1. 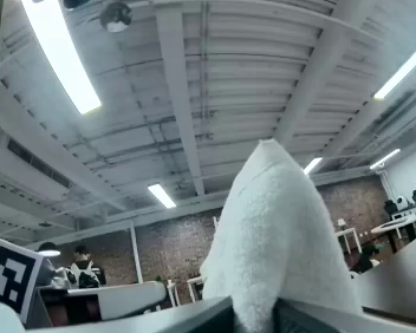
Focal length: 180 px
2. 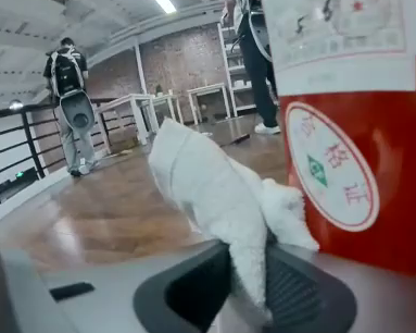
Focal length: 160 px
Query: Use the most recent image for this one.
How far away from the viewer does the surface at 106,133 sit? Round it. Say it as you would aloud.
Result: two hundred seventy-two centimetres
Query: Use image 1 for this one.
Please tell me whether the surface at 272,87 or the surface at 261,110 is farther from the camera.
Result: the surface at 261,110
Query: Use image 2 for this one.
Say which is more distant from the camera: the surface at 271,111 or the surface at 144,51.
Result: the surface at 144,51
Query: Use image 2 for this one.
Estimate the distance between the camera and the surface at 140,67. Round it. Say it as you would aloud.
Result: three hundred seventy-nine centimetres
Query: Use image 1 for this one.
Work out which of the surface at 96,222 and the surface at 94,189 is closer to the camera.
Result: the surface at 94,189
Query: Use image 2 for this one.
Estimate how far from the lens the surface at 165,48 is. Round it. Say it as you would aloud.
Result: three hundred fifty-nine centimetres
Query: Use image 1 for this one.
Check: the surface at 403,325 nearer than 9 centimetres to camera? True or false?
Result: false
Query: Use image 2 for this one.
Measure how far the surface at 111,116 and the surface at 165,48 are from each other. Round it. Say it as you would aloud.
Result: two hundred twenty centimetres
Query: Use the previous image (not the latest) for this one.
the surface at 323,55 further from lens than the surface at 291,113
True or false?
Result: false
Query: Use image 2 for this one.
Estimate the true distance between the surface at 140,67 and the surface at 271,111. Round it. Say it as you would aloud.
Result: four hundred five centimetres
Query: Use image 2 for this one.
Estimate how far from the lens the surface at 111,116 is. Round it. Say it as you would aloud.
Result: two hundred eighty-six centimetres
